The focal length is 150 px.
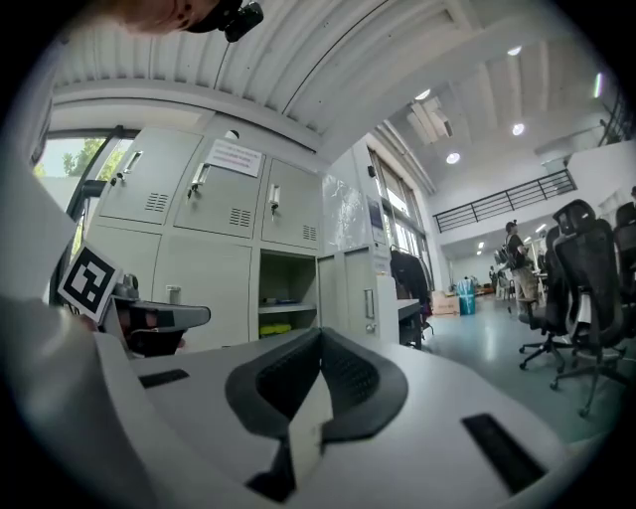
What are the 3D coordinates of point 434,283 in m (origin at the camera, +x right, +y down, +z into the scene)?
(3.613, 0.924, 4.085)

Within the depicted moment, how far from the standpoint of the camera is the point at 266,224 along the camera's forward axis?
0.540m

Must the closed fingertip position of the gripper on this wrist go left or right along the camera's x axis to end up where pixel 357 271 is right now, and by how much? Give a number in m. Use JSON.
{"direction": "right", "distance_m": 0.133}

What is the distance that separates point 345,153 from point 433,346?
3074mm

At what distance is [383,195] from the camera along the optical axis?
3038mm

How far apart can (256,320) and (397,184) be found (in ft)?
16.980

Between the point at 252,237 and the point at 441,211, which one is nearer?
the point at 252,237

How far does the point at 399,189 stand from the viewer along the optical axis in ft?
13.682

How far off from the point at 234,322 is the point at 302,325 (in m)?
0.427

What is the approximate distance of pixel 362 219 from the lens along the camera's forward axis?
1.047 metres

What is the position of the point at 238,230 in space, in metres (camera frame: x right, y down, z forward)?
(-0.284, -0.084, 0.469)

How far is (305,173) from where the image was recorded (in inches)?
28.38

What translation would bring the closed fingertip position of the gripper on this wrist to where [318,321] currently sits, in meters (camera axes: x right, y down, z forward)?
(-0.005, 0.220, 0.478)

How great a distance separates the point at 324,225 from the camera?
726 mm

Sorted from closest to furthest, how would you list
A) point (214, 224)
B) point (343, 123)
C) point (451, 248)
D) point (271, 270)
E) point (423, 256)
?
1. point (214, 224)
2. point (271, 270)
3. point (343, 123)
4. point (423, 256)
5. point (451, 248)

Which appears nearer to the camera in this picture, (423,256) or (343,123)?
(343,123)

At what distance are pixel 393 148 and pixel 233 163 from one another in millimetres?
4797

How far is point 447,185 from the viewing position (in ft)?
14.217

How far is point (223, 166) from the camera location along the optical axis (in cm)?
46.4

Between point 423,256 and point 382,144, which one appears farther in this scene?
point 423,256

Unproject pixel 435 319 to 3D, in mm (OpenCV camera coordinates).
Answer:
(2766, 1569, 2953)

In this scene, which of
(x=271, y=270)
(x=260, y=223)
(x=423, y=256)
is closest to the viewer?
(x=260, y=223)

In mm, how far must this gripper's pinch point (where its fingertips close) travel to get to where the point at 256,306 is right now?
419

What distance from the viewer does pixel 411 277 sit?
5.805ft

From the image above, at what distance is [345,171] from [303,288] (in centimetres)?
166.3

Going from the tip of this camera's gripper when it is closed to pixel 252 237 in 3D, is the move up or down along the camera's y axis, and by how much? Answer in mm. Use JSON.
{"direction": "up", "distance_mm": 116}

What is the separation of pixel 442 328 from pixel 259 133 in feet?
13.211
